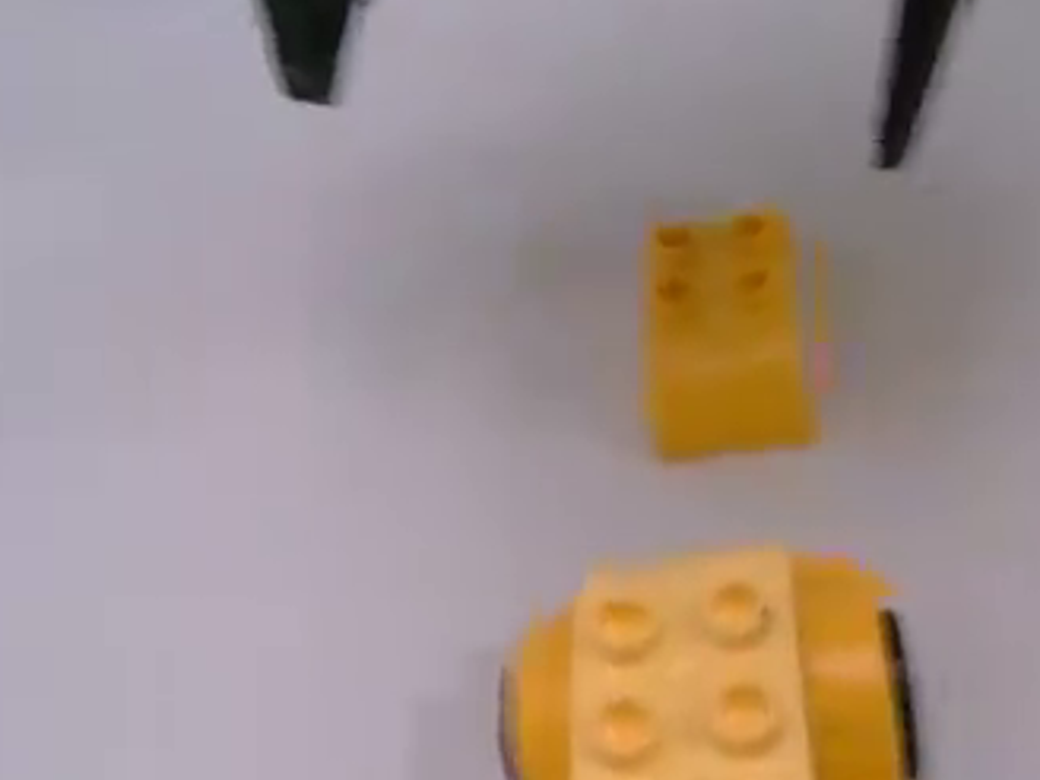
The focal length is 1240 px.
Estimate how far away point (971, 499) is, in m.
0.229
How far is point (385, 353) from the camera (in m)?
0.283
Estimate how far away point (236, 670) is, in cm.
23.3
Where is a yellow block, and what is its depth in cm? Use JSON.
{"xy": [730, 334], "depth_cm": 23.8}
